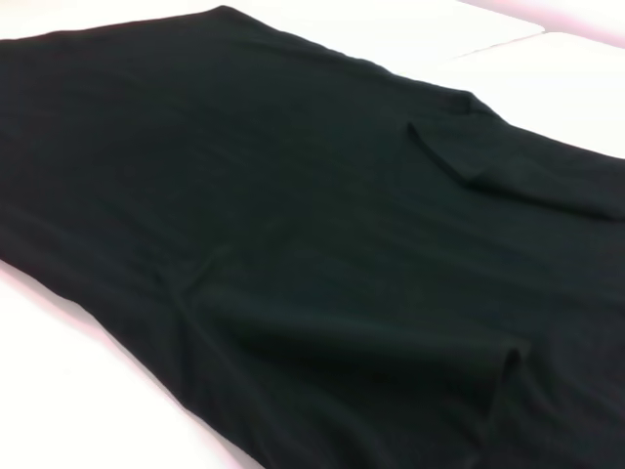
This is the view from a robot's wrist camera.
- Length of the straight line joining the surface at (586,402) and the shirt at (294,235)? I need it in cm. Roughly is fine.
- 19 cm
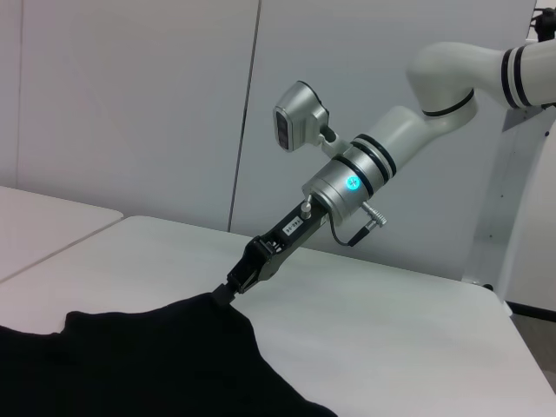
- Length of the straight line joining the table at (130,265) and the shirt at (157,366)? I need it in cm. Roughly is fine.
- 25 cm
